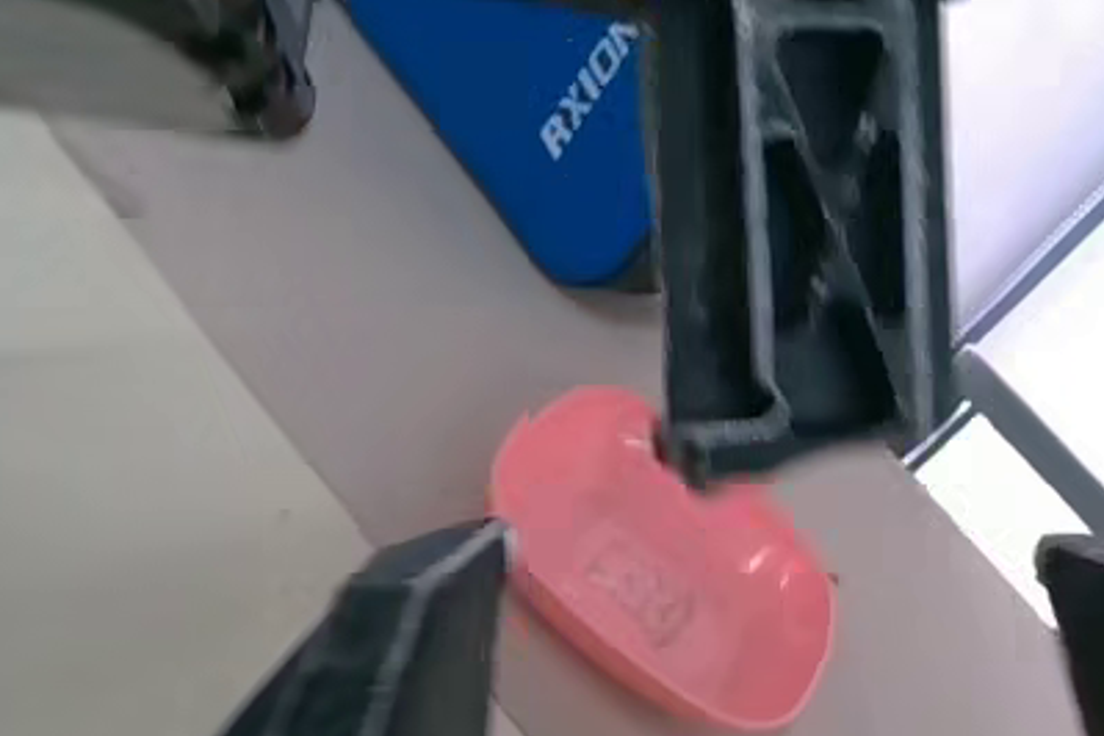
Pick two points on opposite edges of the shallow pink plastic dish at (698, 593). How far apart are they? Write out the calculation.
Actual size ≈ 15.2 cm
Edges: (501, 445), (818, 683)
Apparent size = sqrt((818 - 501)^2 + (683 - 445)^2) = 396 px
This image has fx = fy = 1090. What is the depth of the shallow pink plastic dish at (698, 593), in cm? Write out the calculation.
Depth = focal length * actual size / apparent size = 1090 * 15.2 / 396 = 41.8 cm
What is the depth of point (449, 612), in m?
0.083
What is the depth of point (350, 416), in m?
0.391
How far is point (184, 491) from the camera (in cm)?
32.1
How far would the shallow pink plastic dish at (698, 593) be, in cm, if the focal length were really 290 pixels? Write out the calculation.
Depth = focal length * actual size / apparent size = 290 * 15.2 / 396 = 11.1 cm
